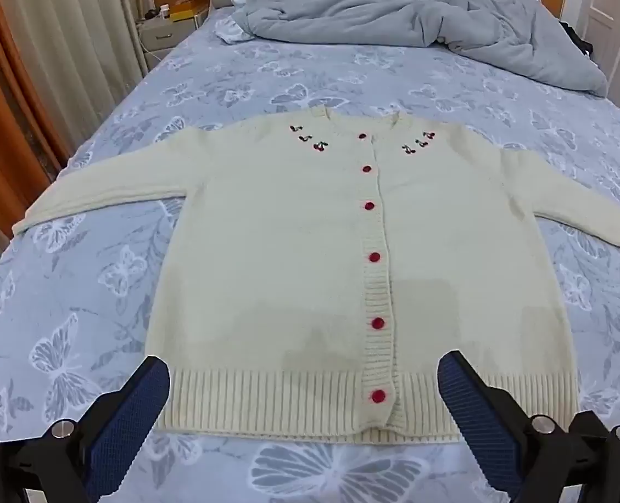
The spot at (506, 242) is at a depth of 408 millimetres.
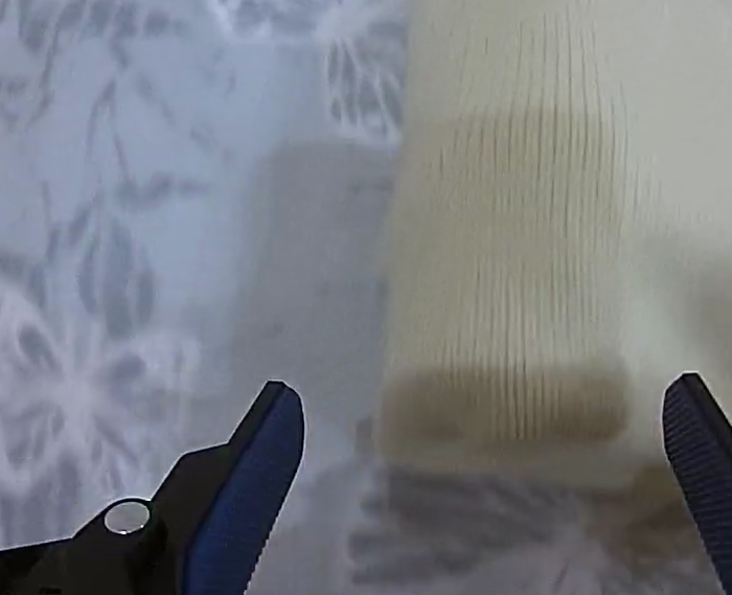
The spot at (731, 538) is at a depth of 77 millimetres.
